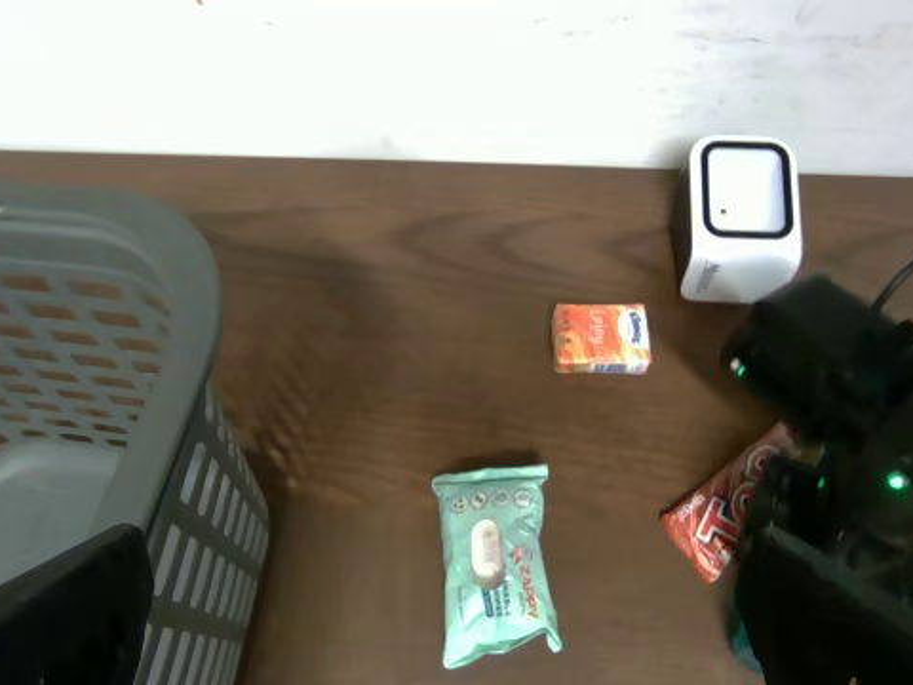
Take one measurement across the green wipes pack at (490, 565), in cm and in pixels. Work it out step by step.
True size ≈ 6.6 cm
Endpoints: (445, 570), (543, 561)
Size in the image = √((543 − 445)² + (570 − 561)²) = 98 px
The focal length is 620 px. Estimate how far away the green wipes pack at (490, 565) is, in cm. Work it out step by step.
Depth = focal length × true size / size in the image = 620 × 6.6 / 98 = 41.8 cm
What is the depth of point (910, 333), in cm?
27.5
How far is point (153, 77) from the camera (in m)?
0.574
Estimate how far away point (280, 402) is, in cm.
50.9
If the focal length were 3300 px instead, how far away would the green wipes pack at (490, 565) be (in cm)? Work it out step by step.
Depth = focal length × true size / size in the image = 3300 × 6.6 / 98 = 222.2 cm
